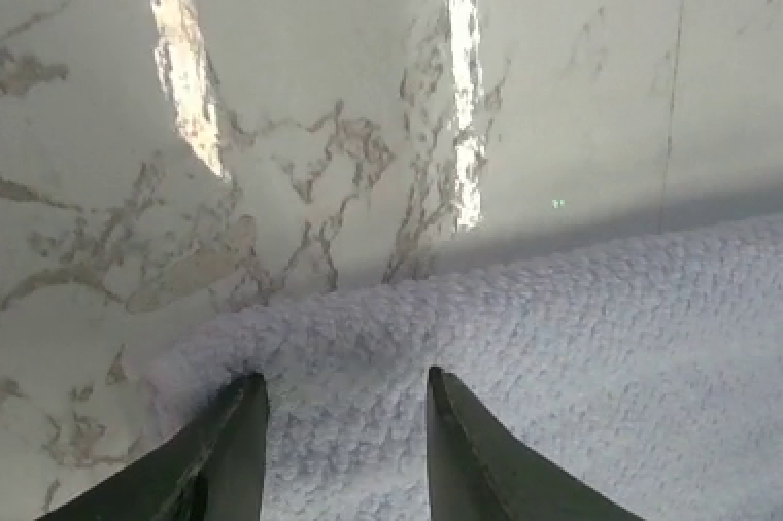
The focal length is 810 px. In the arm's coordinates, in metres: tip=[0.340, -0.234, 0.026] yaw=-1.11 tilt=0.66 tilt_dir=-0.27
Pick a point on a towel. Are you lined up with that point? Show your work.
Towel: pixel (689, 371)
Going straight down, the gripper lands at: (334, 388)
Offset right in the picture ≈ 0.096 m
Offset up in the picture ≈ -0.021 m, after correcting for the viewing angle (in raw pixels, the point is above the landing spot)
Picture right, in the arm's axes = (cos(yaw), sin(yaw)) = (cos(-1.11), sin(-1.11)) = (0.445, -0.896)
Picture up, in the arm's axes = (-sin(yaw), cos(yaw)) = (0.896, 0.445)
Move = offset right × picture right + offset up × picture up = 0.096 × (0.445, -0.896) + (-0.021) × (0.896, 0.445) = (0.024, -0.095) m
New position = tip + move = (0.340, -0.234) + (0.024, -0.095) = (0.364, -0.329) m
Distance to move = √(0.024² + (-0.095)²) = 0.098 m
Lined up (within 0.02 m)? 0.098 ≥ 0.02, so no
